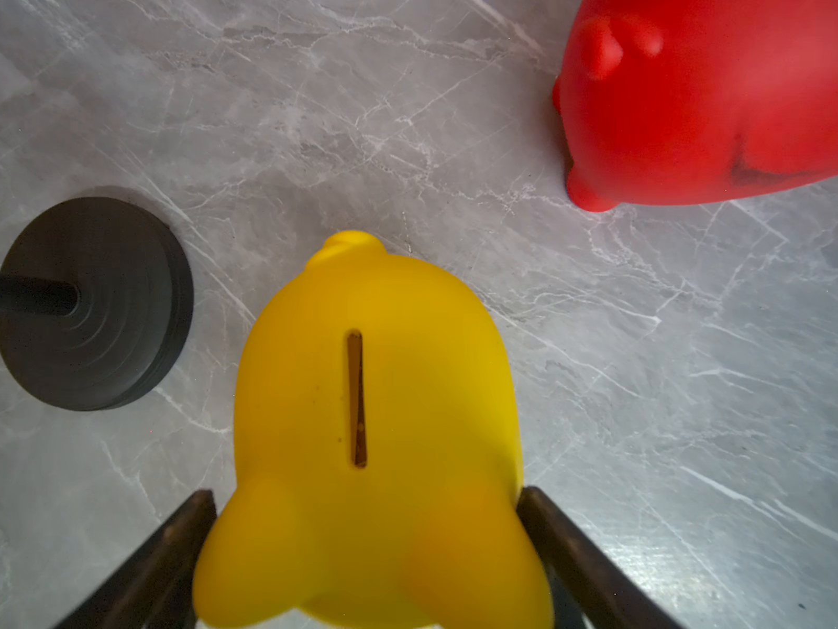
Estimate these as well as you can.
Could you work out how far sideways the hand must move to line up with the round-based stand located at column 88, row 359? (Unit: metres) Reply in plain English. The side-to-side move that centers the gripper on the round-based stand is 0.149 metres to the left.
Work out how far left or right the red piggy bank located at column 716, row 99 is from the claw. (Unit: metres) Reply in plain English. In the left-right direction, the red piggy bank located at column 716, row 99 is displaced from the claw by 0.102 metres to the right.
In this image, how far are the gripper's fingertips from the yellow piggy bank located at column 388, row 429? (Unit: metres) Reply in plain English. The distance separating the yellow piggy bank located at column 388, row 429 from the fingertips is 0.027 metres.
find the forward offset of the round-based stand from the fingertips along the gripper's axis
(Unit: metres) Reply in plain English. The approach depth from the fingertips to the round-based stand is about 0.093 metres.
What's the depth of the red piggy bank located at column 716, row 99 in this frame? (Unit: metres) Reply in plain English. In this image, the depth of the red piggy bank located at column 716, row 99 is roughly 0.103 metres.
